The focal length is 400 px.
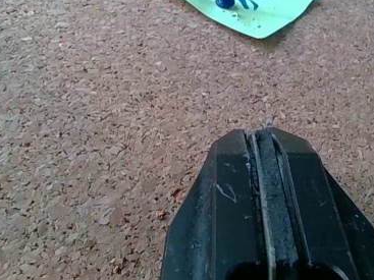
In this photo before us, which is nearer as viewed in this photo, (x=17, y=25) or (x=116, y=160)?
(x=116, y=160)

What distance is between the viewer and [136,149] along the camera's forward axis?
0.112 m

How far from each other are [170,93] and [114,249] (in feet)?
0.172

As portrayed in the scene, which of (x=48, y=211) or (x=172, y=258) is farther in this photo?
(x=48, y=211)

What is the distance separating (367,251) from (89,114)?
82mm

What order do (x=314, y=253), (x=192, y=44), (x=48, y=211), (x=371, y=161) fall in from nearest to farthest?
1. (x=314, y=253)
2. (x=48, y=211)
3. (x=371, y=161)
4. (x=192, y=44)

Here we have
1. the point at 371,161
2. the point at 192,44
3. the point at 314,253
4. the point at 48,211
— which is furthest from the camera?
the point at 192,44

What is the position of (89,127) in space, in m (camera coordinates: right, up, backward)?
(-0.027, 0.004, -0.114)

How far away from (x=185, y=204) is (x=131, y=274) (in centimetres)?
2.3

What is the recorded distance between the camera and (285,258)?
6.1 cm

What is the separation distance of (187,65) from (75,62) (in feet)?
0.119

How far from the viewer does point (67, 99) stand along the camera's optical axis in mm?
119

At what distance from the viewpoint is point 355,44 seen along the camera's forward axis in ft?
0.517

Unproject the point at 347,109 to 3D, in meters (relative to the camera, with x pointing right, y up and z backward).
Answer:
(0.055, 0.010, -0.133)

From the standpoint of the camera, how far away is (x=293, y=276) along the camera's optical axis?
61 mm

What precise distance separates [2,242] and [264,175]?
0.059 m

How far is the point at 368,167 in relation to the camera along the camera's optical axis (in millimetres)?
118

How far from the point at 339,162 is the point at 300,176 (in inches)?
2.07

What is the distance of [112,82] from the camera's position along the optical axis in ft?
0.414

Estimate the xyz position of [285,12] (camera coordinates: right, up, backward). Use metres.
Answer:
(0.042, 0.054, -0.164)

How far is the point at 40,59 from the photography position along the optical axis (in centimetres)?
12.8

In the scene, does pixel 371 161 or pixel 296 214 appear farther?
pixel 371 161

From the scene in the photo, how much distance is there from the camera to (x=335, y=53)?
0.152m
